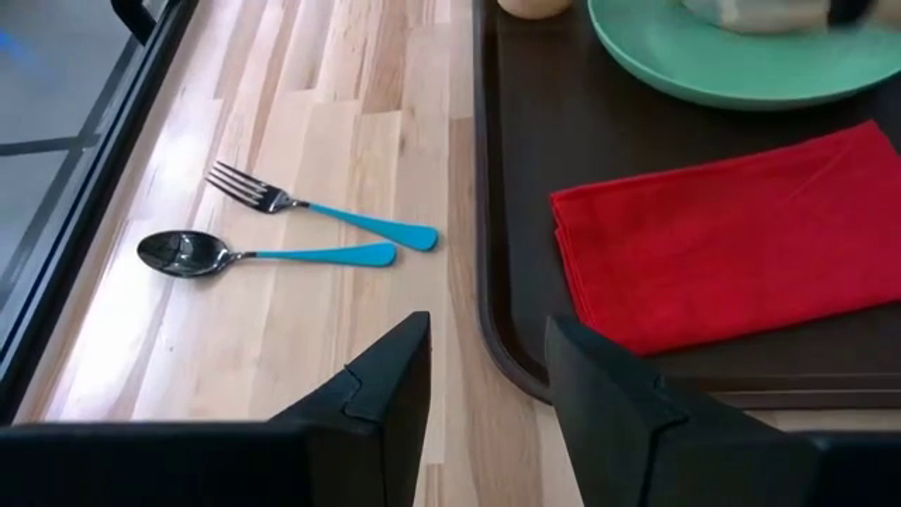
Query: How far to the side of the end effector does the tray located at [524, 211] lie?
Result: 1.6 in right.
Query: In gripper-forward terms, how far away is the tray located at [524, 211] from the tips?
Result: 9.1 in.
